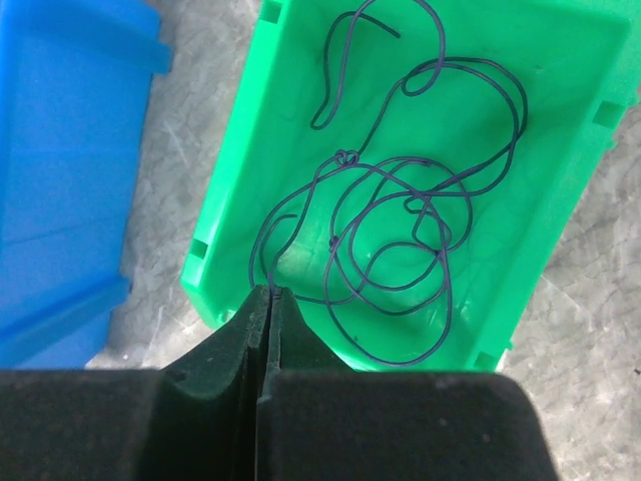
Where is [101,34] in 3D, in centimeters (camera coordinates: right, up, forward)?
(-9.1, 8.6, 17.3)

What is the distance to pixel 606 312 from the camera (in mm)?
226

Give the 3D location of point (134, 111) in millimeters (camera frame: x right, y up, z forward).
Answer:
(-99, 69, 224)

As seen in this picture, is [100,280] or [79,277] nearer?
[79,277]

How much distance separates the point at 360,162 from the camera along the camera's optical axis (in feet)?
0.738

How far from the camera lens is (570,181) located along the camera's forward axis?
143 mm

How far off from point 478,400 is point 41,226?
0.194m

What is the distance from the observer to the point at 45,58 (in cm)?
14.9

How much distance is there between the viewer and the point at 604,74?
0.136 m

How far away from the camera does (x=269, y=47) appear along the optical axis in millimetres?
148

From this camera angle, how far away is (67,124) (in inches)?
6.78

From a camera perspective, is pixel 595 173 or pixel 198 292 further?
pixel 595 173

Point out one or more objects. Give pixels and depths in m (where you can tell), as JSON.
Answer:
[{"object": "green bin", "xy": [558, 200], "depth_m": 0.144}, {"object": "dark purple cable", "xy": [388, 215]}]

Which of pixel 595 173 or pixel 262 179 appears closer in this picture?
pixel 262 179

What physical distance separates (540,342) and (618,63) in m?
0.147

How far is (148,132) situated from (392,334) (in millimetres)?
176

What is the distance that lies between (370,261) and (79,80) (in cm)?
16.1

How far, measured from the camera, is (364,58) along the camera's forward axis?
212mm
